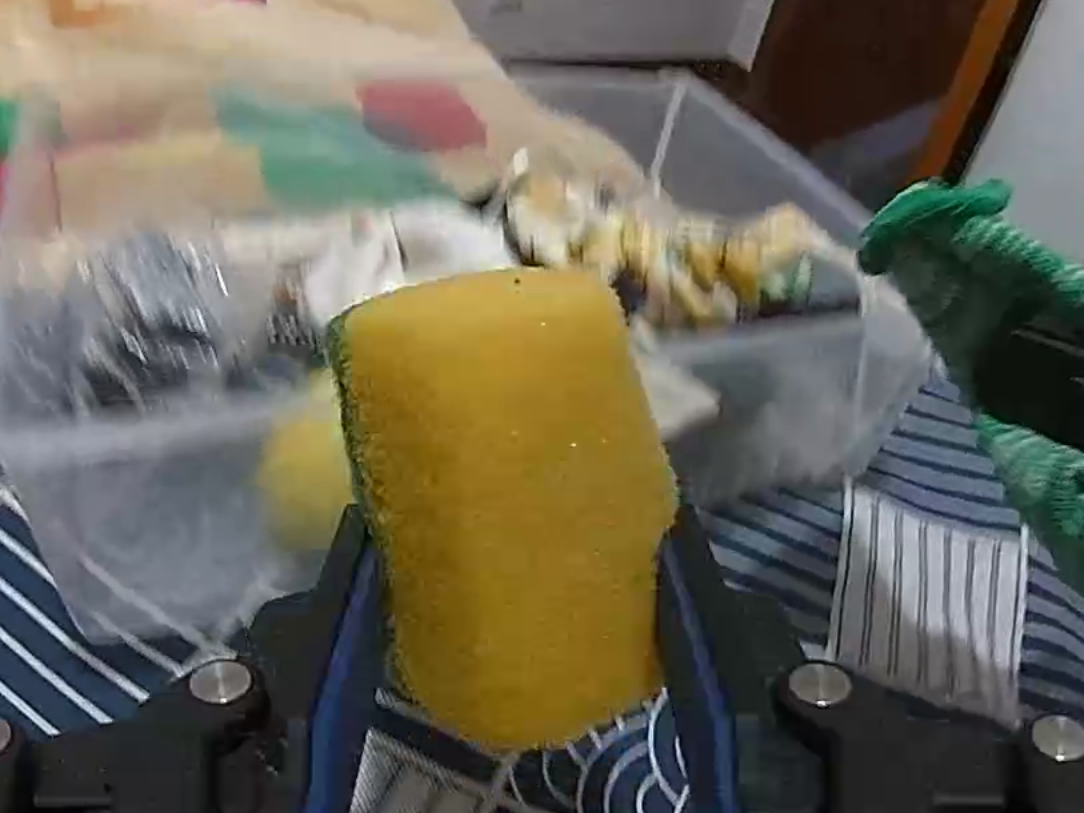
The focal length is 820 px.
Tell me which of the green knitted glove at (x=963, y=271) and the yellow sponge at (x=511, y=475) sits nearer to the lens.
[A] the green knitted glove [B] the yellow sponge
[B] the yellow sponge
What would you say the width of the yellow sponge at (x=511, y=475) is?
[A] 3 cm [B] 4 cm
[B] 4 cm
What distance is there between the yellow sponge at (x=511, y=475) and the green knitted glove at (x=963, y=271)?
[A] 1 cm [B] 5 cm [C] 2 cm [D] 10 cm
[D] 10 cm
